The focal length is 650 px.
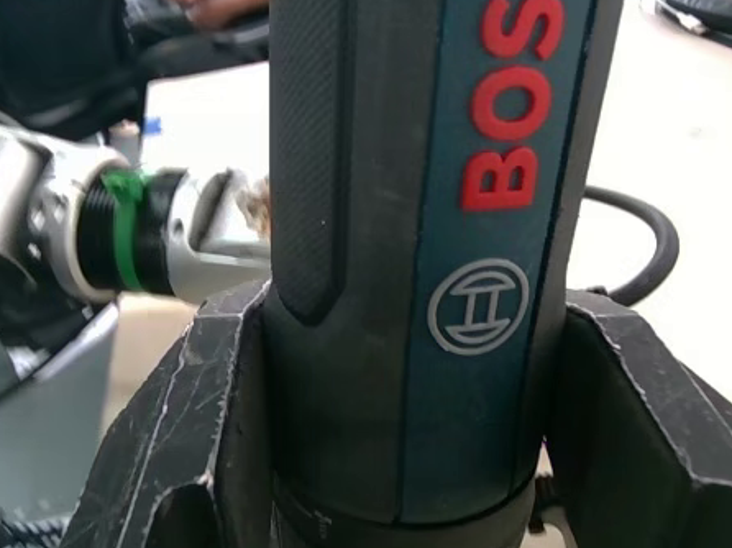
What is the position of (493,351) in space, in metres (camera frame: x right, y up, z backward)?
(0.014, -0.008, -0.071)

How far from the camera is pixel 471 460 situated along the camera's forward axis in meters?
0.08

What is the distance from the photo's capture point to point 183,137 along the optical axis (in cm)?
56.2

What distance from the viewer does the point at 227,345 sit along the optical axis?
7.2cm

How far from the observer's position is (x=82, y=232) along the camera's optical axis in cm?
25.7

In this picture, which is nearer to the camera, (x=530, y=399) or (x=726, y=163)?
(x=530, y=399)

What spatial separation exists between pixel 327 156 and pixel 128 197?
0.21m

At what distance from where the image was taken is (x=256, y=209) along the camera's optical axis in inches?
9.96

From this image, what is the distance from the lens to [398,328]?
6.7cm

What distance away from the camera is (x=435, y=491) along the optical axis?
0.08 metres

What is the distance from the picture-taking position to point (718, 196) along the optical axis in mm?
382

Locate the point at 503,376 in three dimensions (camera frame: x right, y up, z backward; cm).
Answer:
(1.6, -1.1, -7.4)

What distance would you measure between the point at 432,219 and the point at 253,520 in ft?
0.12

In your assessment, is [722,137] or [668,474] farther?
[722,137]

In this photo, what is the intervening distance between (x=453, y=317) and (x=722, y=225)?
0.35 meters

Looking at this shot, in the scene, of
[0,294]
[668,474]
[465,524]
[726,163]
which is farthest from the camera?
[726,163]

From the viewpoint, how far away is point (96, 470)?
62 millimetres

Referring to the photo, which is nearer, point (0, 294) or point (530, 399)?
point (530, 399)

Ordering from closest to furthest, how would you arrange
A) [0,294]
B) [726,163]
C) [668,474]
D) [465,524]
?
[668,474]
[465,524]
[0,294]
[726,163]

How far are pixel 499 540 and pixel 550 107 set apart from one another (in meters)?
0.06

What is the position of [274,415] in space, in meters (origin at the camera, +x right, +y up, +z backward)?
(-0.011, -0.018, -0.082)

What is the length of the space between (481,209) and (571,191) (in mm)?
10

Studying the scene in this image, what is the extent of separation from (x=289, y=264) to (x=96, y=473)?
28mm
